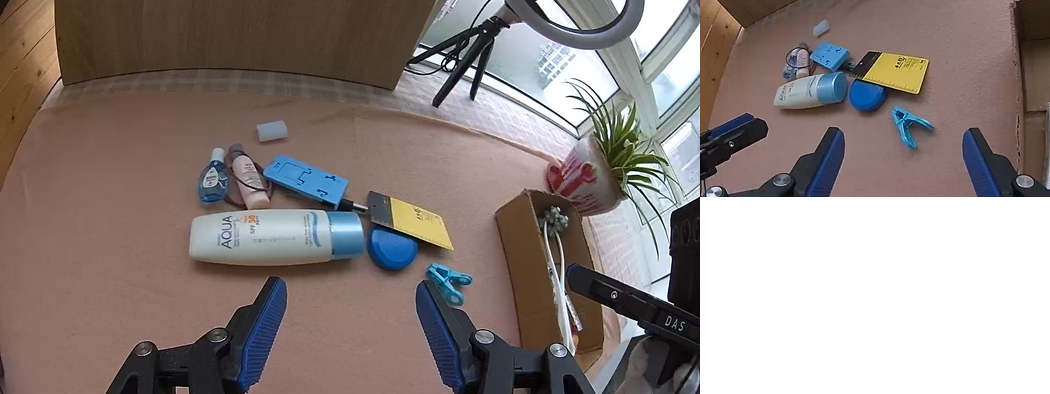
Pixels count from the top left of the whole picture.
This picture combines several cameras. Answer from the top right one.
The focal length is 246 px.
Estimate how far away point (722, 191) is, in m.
0.060
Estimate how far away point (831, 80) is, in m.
0.300
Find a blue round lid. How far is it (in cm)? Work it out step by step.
Position in the image: (868, 96)
Opposite edges: (863, 112), (871, 83)
Size in pixels = √((871 - 863)² + (112 - 83)²) = 30 px
Physical size ≈ 3.6 cm
Distance from the camera = focal length × physical size / size in pixels = 246 × 3.6 / 30 = 29.5 cm
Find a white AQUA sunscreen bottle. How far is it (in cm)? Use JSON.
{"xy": [809, 92], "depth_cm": 30.9}
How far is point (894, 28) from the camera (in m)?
0.329
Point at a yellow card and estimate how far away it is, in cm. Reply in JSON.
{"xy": [895, 72], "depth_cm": 28.6}
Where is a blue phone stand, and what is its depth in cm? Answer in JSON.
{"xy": [830, 54], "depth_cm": 34.2}
